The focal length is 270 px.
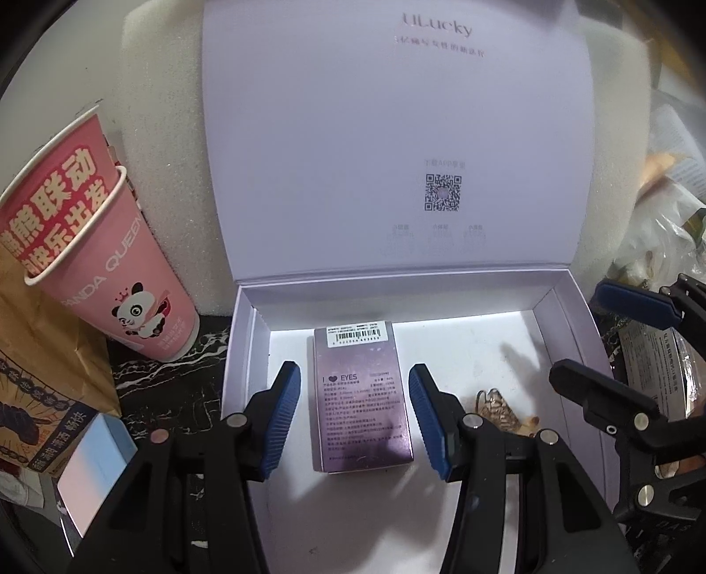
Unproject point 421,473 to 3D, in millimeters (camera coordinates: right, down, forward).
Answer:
(43, 107, 136)

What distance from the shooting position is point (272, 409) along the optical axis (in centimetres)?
8.3

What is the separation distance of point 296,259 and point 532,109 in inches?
6.11

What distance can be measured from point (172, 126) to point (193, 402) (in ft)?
0.592

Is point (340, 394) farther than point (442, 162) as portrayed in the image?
Yes

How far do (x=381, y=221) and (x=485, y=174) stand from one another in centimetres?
6.1

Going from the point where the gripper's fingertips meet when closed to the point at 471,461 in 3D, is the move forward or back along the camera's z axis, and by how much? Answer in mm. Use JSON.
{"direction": "back", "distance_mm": 69}

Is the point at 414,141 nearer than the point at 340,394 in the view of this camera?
Yes

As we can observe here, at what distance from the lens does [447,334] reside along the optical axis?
186 millimetres

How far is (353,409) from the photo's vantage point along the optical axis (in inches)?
5.73

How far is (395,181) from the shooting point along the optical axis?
0.387ft

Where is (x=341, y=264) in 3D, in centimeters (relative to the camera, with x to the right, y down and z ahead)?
(-0.5, -1.8, 14.2)

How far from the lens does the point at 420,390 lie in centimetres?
10.0

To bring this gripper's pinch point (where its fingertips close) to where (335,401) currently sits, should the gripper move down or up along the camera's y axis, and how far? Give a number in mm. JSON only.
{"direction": "down", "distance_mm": 24}

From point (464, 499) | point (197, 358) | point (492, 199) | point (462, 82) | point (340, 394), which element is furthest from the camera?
point (197, 358)

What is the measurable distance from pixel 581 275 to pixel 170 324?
0.314m

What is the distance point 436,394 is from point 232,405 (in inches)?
3.70

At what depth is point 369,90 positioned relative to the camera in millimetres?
93

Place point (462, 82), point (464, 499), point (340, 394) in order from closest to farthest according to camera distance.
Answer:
point (464, 499), point (462, 82), point (340, 394)

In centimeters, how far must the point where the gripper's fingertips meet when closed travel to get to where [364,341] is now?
3.9

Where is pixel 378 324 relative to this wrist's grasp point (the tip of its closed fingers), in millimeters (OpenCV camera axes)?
(17, -18, 44)

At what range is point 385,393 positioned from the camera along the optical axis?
15.0 centimetres

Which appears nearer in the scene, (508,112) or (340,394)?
(508,112)

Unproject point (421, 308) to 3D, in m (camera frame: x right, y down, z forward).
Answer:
(0.046, 0.007, 0.176)

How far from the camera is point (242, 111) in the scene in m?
0.095

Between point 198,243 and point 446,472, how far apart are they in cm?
17.1

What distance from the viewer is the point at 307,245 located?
13.4 cm
